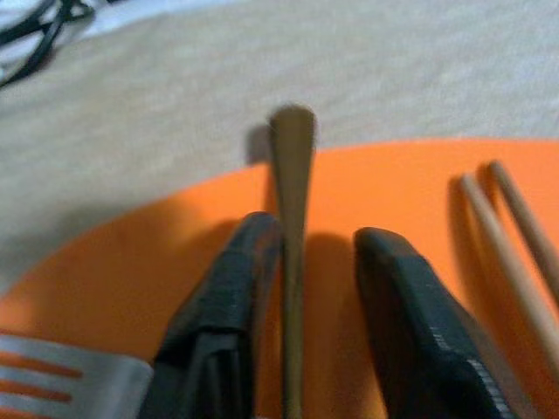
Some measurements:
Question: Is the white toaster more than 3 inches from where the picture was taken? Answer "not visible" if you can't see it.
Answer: not visible

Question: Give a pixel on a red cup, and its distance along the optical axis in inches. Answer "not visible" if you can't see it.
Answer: not visible

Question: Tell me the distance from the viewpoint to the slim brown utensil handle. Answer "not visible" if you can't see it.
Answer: 4.8 inches

